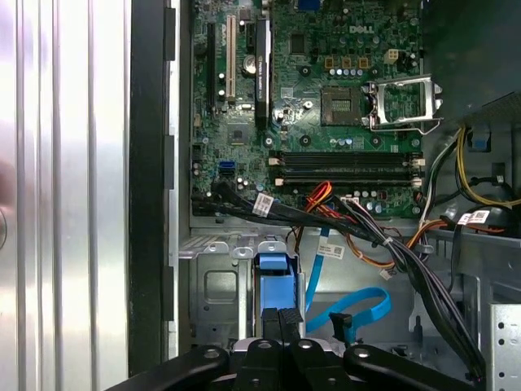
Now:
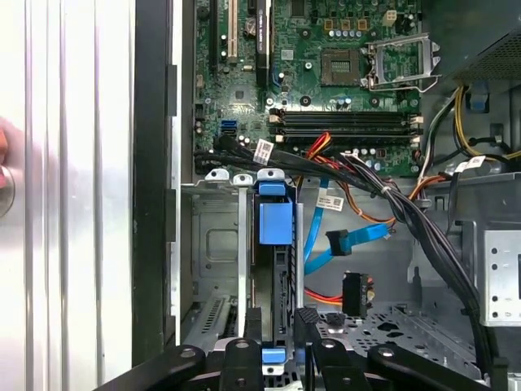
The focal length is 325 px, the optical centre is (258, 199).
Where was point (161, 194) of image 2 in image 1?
[158, 274]
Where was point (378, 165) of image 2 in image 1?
[379, 208]
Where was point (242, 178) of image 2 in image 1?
[243, 251]
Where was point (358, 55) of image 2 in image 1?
[359, 94]
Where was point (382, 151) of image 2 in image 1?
[383, 193]
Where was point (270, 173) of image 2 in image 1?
[271, 246]
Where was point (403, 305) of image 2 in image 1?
[403, 346]
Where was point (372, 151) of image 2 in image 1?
[373, 193]
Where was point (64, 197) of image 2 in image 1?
[58, 237]
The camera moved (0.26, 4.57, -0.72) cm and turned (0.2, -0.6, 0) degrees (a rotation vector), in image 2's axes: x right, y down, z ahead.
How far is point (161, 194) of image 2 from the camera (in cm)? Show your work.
Match in image 1: (158, 274)
Lens distortion: small
Corrected for the turn = (158, 274) rotated by (-0.2, 0.6, 0) degrees = (162, 275)
Parallax in y = 275 - 194 = 81 px
Pixels from centre = 275 - 199 = 76 px
Depth = (focal length * move down - pixels from centre * move ahead) / parallax = (325 * 4.57 - 76 * (-0.72)) / 81 = (1485.25 - (-54.72)) / 81 = 1539.97 / 81 = 19.0 cm
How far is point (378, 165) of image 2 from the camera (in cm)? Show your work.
Match in image 1: (379, 208)
Lens distortion: small
Corrected for the turn = (379, 208) rotated by (-0.2, 0.6, 0) degrees = (383, 209)
Parallax in y = 209 - 165 = 44 px
Pixels from centre = 209 - 199 = 10 px
Depth = (focal length * move down - pixels from centre * move ahead) / parallax = (325 * 4.57 - 10 * (-0.72)) / 44 = (1485.25 - (-7.2)) / 44 = 1492.45 / 44 = 33.9 cm
